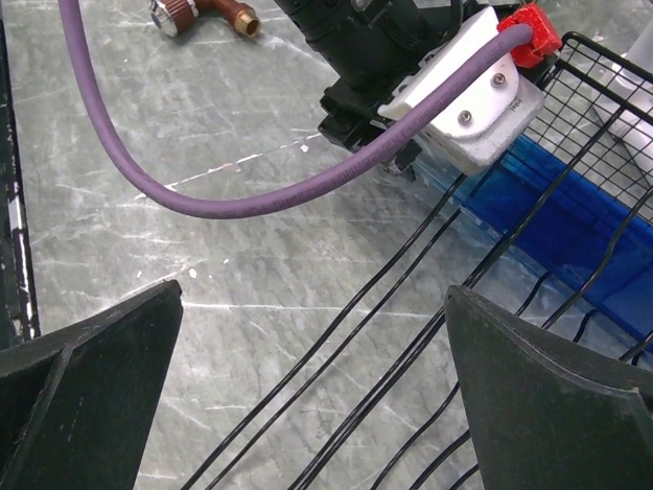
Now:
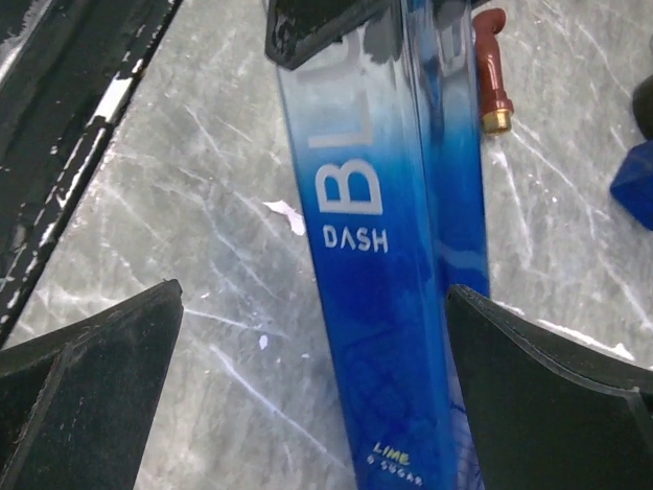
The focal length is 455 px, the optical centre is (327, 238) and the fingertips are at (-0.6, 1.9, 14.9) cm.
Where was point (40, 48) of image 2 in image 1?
out of view
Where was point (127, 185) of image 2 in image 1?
[54, 251]
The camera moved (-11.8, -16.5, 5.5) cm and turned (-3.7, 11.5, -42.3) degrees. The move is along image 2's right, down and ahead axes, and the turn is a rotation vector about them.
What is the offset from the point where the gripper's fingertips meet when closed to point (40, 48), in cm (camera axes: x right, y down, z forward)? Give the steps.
Match in image 1: out of view, so can't triangulate
Depth ≈ 27.2 cm
Right of the camera ≈ -17.4 cm
Down from the camera ≈ -11.5 cm
From the fingertips = (right, down, depth) - fingertips = (-17.4, -11.5, 27.2) - (-0.6, 1.9, 14.9) = (-16.8, -13.4, 12.3) cm
Is that point where the fingertips would close? no
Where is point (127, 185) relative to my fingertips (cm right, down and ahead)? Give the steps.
Match in image 1: (54, 251)
Lens distortion: small
With the camera's turn undone = (54, 251) rotated by (3.7, -11.5, 42.3) degrees = (2, -30)
Shift in y = -30 - 185 = -215 px
Pixels from centre = -30 - 238 = -268 px
Depth = (focal length · move down - pixels from centre · move ahead) / shift = (455 · (-16.5) - (-268) · 5.5) / (-215) = (-7507.5 - (-1474)) / (-215) = -6033.5 / (-215) = 28.1 cm
Right of the camera = (x - centre x) · depth / focal length = (127 - 327) · 28.1 / 455 = -12.4 cm
Down from the camera = (y - centre y) · depth / focal length = (185 - 238) · 28.1 / 455 = -3.3 cm
From the fingertips = (right, down, depth) - fingertips = (-12.4, -3.3, 28.1) - (-0.6, 1.9, 14.9) = (-11.8, -5.2, 13.2) cm
Is that point where the fingertips would close? no
